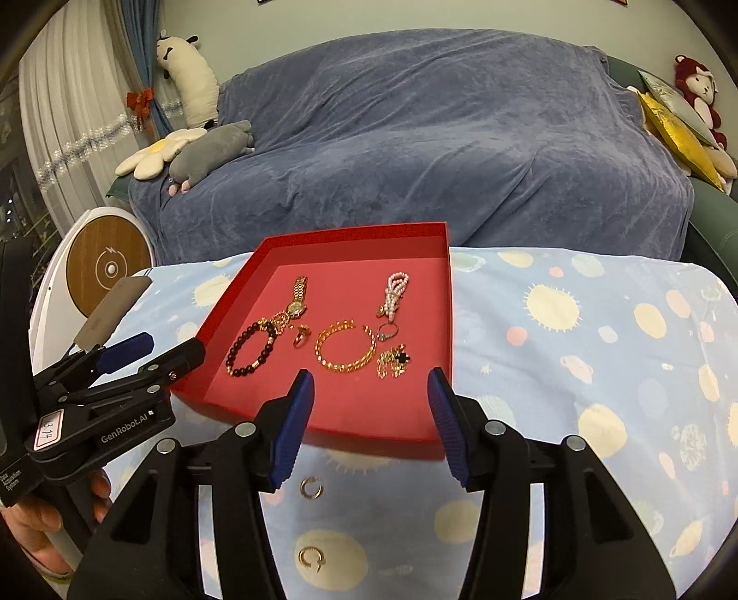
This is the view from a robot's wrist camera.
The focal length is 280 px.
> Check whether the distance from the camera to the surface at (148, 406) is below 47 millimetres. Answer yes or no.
no
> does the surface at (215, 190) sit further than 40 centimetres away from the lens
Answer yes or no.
yes
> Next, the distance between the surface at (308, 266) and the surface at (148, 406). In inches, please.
~11.8 inches
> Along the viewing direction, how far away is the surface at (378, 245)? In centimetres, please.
It's about 34.2 centimetres away.
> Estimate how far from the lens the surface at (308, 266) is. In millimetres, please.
It's about 376 millimetres away.
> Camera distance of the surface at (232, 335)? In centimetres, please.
Looks like 30.0 centimetres.
